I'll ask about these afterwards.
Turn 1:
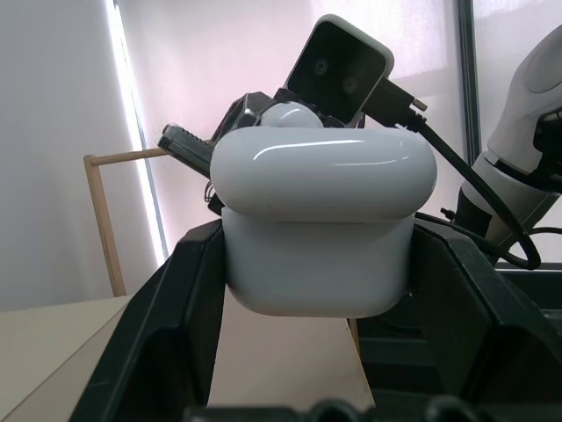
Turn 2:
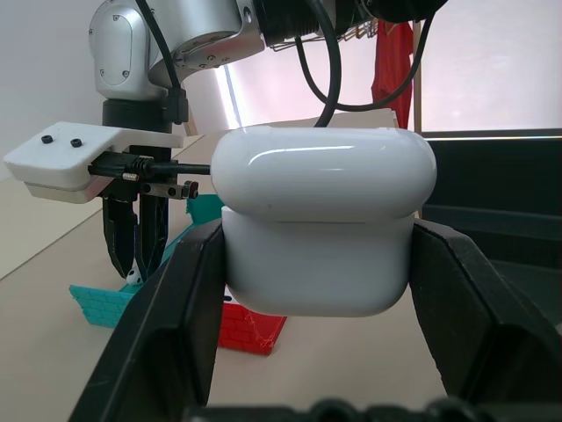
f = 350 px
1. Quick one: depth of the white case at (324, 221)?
around 8.0 cm
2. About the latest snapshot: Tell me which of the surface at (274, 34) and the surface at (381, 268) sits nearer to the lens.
the surface at (381, 268)
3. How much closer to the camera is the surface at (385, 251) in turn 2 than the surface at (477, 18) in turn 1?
95.1 cm
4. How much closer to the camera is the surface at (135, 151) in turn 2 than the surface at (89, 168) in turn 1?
72.3 cm
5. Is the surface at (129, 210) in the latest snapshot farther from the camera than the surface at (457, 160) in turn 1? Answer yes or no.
yes
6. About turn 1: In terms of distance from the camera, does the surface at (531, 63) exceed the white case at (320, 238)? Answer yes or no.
yes
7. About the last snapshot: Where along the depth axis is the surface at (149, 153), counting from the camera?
around 24.1 cm
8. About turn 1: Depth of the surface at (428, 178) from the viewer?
around 7.6 cm
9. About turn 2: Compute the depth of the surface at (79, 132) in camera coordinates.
around 19.5 cm
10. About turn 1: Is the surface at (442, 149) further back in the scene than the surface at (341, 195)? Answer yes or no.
yes
